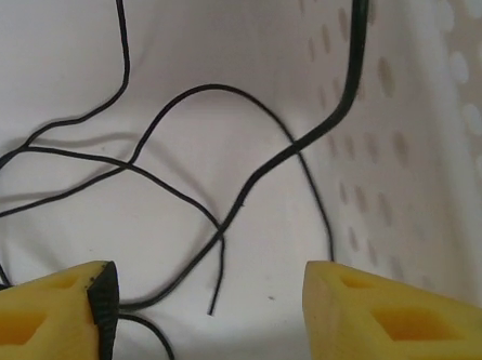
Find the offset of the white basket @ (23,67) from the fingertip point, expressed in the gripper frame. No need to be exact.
left: 68 mm, up: 22 mm and forward: 82 mm
